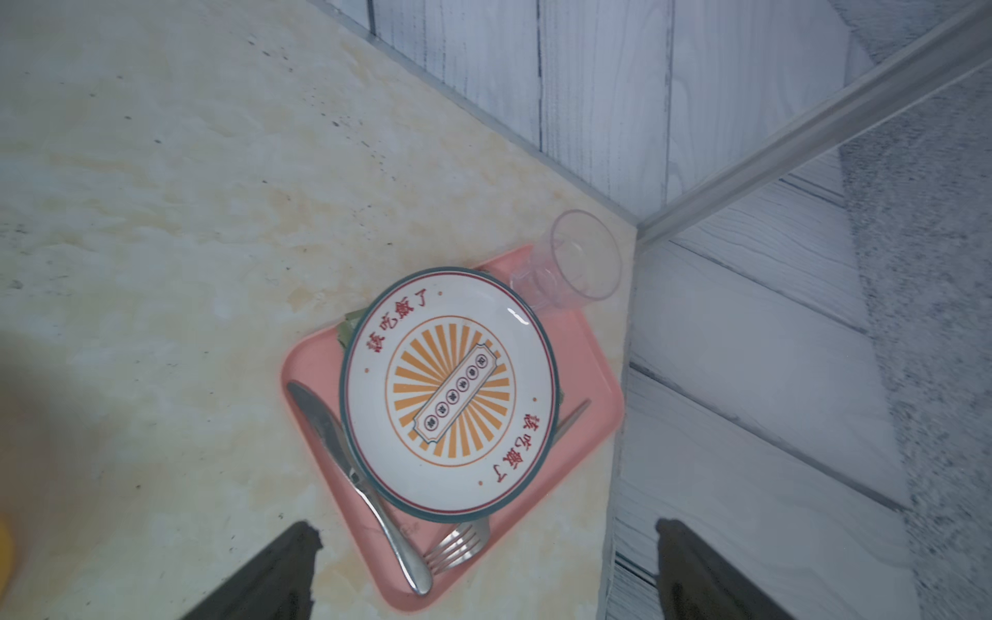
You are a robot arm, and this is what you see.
Q: Find the distance between the patterned plate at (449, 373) and the camera. (in cm) Round it. Just the number.
A: 31
Q: How far must I translate sideways so my jaws align with the patterned plate in cm? Round it. Just the number. Use signs: + is left.
A: +4
Q: What distance along the pointing axis separates the jaws from the pink tray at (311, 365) in cm? Round it. Just the number.
A: 17
